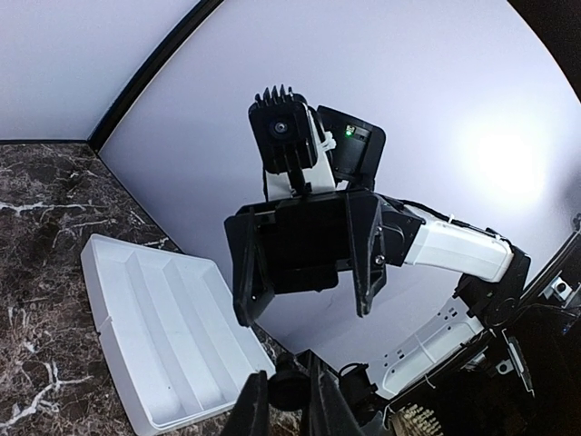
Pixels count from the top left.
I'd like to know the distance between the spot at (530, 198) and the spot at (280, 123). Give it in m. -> 0.69 m
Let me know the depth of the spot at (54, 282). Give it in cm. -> 32 cm
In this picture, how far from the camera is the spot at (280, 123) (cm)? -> 19 cm
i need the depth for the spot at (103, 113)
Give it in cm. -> 62 cm
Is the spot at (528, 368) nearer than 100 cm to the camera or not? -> Yep
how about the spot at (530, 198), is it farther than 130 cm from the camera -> Nope
